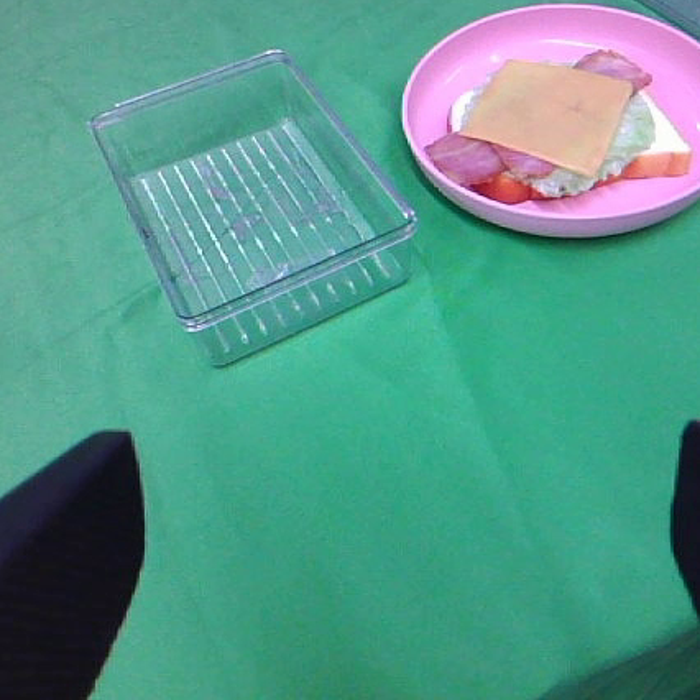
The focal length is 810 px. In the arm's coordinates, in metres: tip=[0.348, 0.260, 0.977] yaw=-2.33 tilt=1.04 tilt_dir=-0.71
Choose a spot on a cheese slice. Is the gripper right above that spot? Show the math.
Cheese slice: at (551, 112)
Spot straight below the gripper: below the image
Gap right in the image ≈ 0.080 m
Gap up in the image ≈ 0.338 m
Image right, in the arm's axes = (cos(yaw), sin(yaw)) = (cos(-2.33), sin(-2.33)) = (-0.688, -0.725)
Image up, in the arm's axes = (-sin(yaw), cos(yaw)) = (0.725, -0.688)
Move = gap right * image right + gap up * image up = 0.080 * (-0.688, -0.725) + 0.338 * (0.725, -0.688) = (0.190, -0.291) m
New position = tip + move = (0.348, 0.260) + (0.190, -0.291) = (0.538, -0.031) m
Length of the move = sqrt(0.190^2 + (-0.291)^2) = 0.348 m
Lined up (within 0.02 m)? 0.348 >= 0.02, so no
